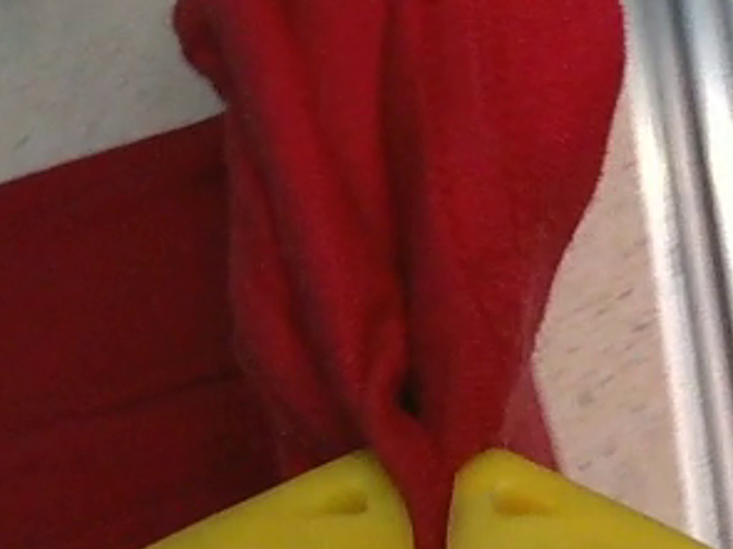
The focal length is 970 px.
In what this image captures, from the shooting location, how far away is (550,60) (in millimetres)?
99

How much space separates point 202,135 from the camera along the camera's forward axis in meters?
0.428

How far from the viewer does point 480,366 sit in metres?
0.088

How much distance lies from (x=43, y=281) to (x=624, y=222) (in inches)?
9.90

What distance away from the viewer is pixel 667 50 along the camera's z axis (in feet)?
1.225

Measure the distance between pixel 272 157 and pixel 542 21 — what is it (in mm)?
32

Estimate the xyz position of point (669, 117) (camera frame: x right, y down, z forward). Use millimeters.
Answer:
(118, -61, 367)

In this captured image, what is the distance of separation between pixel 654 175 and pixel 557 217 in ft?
0.921

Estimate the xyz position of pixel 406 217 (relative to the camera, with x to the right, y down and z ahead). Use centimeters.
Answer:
(0.4, -0.6, 9.3)

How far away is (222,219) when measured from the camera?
0.413 meters

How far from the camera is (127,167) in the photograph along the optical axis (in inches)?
17.22

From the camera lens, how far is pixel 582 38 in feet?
0.331

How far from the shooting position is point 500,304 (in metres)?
0.091

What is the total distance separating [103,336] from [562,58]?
348 mm

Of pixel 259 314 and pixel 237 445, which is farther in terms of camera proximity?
pixel 237 445

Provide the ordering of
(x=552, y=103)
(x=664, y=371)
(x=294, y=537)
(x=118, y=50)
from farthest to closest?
(x=118, y=50), (x=664, y=371), (x=552, y=103), (x=294, y=537)

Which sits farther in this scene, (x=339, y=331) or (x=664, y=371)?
(x=664, y=371)

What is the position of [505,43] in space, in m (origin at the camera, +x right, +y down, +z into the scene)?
(0.014, -0.024, 0.098)

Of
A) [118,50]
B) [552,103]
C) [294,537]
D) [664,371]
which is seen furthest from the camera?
[118,50]

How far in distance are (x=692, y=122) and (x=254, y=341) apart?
30.2 cm

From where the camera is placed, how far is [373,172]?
0.315 ft

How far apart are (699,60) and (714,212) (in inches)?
2.46

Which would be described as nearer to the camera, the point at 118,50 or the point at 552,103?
the point at 552,103
